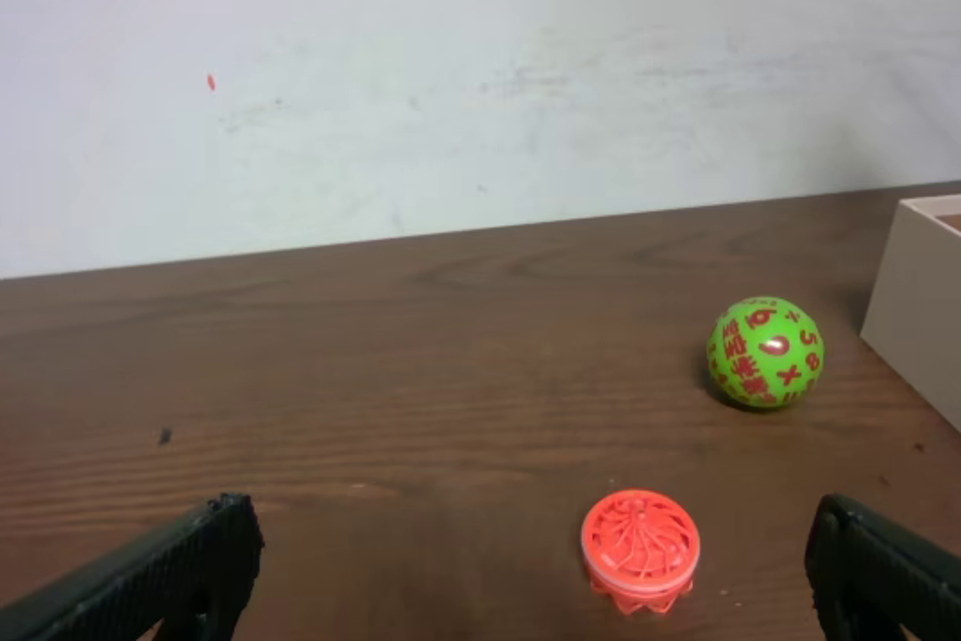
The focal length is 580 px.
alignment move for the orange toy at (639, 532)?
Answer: Right by 5.3 centimetres, down by 12.8 centimetres.
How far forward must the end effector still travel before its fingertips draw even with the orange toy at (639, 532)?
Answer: Approximately 12.1 centimetres.
